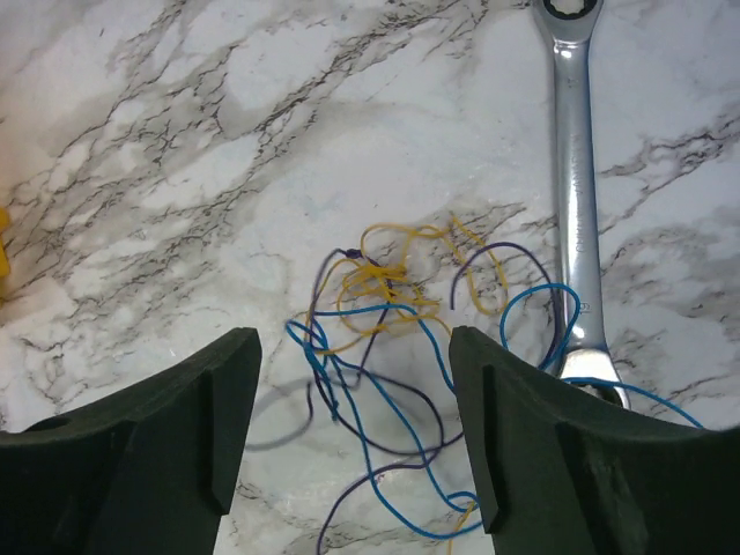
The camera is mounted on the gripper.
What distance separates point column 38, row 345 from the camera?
25.7 centimetres

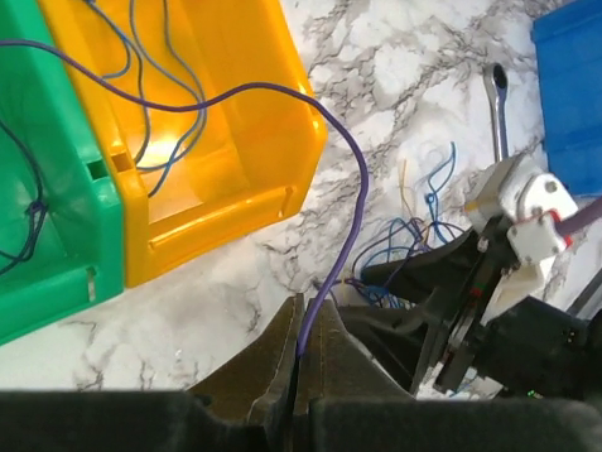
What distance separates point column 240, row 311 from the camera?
32.4 centimetres

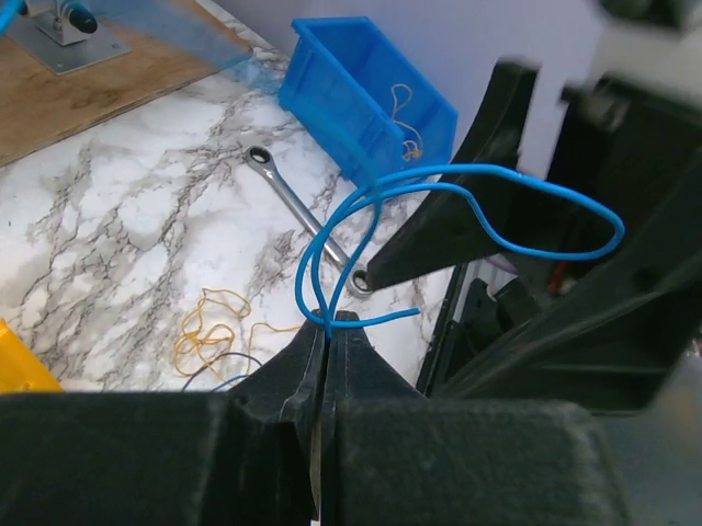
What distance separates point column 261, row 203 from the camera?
49.9 centimetres

